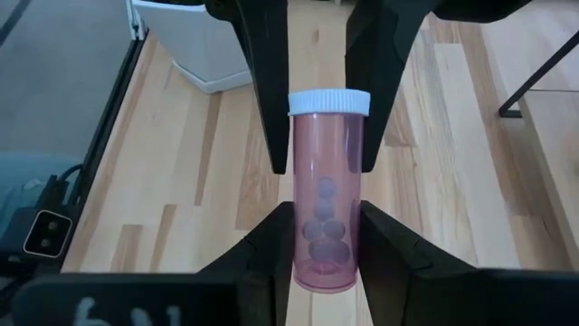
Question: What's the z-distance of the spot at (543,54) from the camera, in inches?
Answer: 17.0 inches.

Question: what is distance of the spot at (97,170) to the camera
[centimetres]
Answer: 36.8 centimetres.

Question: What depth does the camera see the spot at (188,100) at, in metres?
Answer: 0.411 metres.

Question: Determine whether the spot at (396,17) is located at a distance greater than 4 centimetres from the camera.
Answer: Yes.

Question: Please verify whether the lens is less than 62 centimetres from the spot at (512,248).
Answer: Yes.

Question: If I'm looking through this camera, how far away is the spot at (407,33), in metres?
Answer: 0.093 metres.

